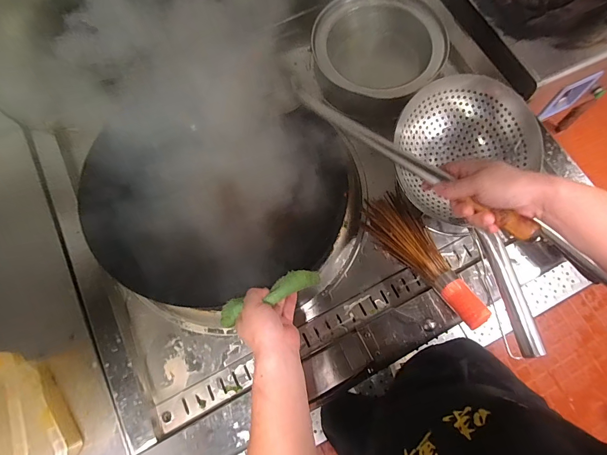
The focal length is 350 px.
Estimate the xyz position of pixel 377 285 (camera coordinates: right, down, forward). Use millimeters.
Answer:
(152, 117, 692)

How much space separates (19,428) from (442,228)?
773mm

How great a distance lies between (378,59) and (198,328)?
764 millimetres

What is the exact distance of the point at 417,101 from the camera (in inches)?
25.13

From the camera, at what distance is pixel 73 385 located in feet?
2.174

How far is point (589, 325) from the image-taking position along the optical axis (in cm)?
134.4

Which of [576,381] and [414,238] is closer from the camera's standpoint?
[414,238]

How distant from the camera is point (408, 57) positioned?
2.809 feet

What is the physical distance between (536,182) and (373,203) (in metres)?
0.381

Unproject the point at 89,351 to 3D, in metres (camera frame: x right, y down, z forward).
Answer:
(-0.382, 0.224, 0.672)

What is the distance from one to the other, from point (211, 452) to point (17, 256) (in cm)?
65.1

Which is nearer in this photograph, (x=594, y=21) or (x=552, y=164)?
(x=552, y=164)

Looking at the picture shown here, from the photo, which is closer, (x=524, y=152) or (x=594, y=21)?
(x=524, y=152)

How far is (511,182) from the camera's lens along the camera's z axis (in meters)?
0.352

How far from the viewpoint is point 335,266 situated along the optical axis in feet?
2.360

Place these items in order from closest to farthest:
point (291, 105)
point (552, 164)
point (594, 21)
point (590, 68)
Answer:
1. point (291, 105)
2. point (552, 164)
3. point (594, 21)
4. point (590, 68)

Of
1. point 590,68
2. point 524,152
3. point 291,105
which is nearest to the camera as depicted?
point 291,105

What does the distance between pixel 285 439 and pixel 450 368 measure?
315mm

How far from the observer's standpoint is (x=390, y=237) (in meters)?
0.661

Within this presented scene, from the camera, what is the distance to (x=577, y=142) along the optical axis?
5.383 ft

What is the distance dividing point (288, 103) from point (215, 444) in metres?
0.582

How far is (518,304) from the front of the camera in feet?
1.765

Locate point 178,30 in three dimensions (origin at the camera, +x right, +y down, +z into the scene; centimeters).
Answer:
(-17.6, -28.2, 51.9)
